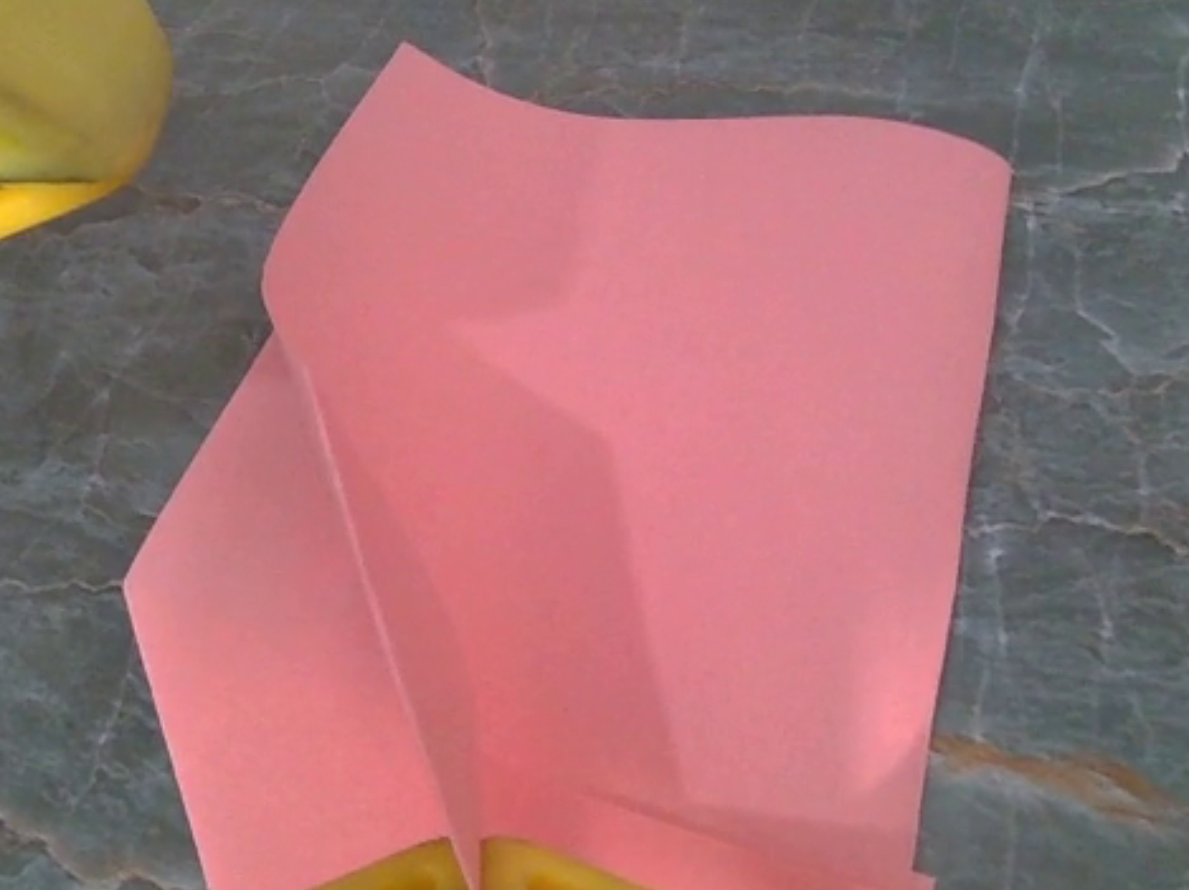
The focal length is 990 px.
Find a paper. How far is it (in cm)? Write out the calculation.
Position in the image: (559, 543)
Opposite edges: (185, 474), (952, 591)
Apparent size = √((952 - 185)² + (591 - 474)²) = 776 px
Actual size ≈ 10.8 cm
Distance = focal length · actual size / apparent size = 990 · 10.8 / 776 = 13.8 cm
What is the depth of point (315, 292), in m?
0.164
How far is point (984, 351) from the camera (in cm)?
13.2
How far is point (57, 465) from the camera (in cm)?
16.0
